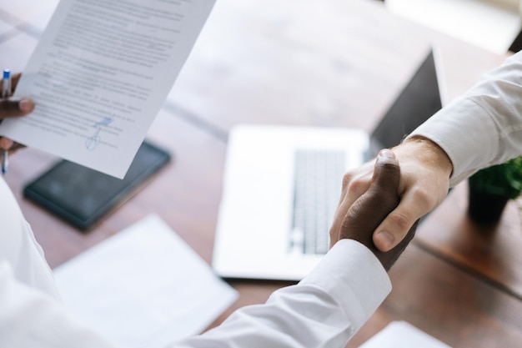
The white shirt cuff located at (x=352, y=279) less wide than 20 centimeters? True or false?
true
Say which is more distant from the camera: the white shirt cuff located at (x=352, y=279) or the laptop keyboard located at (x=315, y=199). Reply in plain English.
When the white shirt cuff located at (x=352, y=279) and the laptop keyboard located at (x=315, y=199) are compared by camera distance, the farther is the laptop keyboard.
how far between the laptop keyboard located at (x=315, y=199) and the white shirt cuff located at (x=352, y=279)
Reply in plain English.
From the laptop keyboard located at (x=315, y=199) to the white shirt cuff located at (x=352, y=279) it is 395 millimeters.
